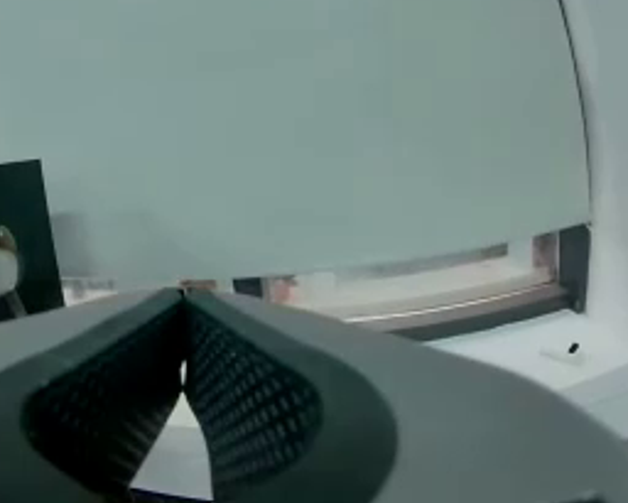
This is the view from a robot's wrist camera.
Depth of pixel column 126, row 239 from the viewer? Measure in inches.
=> 34.1
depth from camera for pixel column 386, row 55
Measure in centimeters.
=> 72.5
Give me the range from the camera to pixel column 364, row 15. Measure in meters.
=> 0.694
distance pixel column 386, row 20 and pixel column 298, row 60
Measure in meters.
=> 0.208
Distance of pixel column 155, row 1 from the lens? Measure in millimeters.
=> 662
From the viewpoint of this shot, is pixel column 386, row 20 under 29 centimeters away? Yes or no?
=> no
